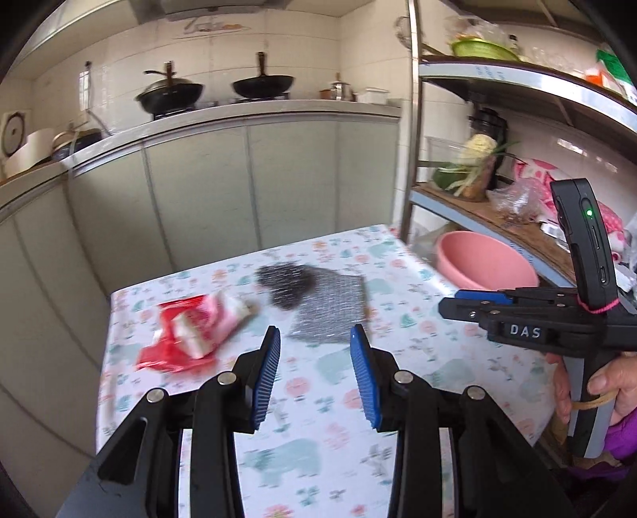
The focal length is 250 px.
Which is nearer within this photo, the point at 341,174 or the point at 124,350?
the point at 124,350

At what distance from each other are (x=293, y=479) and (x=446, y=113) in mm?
1222

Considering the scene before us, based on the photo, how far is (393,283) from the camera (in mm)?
352

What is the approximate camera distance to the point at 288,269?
0.313 m

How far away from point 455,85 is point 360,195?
73.4 cm

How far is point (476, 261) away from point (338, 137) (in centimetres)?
79.7

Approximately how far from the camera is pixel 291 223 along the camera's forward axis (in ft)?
3.615

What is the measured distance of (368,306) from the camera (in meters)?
0.315

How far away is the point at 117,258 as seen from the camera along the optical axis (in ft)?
2.518

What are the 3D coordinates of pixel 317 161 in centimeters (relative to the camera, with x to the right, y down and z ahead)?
(0.7, -47.2, 99.6)

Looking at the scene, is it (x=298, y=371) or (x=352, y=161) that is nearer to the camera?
(x=298, y=371)

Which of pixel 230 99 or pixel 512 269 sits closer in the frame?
pixel 512 269

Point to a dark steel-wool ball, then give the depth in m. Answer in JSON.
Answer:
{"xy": [285, 283], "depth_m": 0.300}

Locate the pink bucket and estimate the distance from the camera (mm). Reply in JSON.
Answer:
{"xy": [486, 261], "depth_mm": 471}

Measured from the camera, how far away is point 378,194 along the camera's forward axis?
4.074ft

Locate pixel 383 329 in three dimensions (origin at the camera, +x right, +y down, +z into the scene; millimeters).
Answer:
(80, 70, 281)

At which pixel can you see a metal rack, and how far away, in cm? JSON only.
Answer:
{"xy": [412, 120], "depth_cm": 57.0}

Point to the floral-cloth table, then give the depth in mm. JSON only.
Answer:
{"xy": [318, 398], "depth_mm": 210}

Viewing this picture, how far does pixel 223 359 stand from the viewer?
0.244 meters

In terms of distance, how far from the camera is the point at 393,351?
0.253 m

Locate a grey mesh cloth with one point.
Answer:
[335,307]

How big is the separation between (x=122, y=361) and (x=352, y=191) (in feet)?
3.753
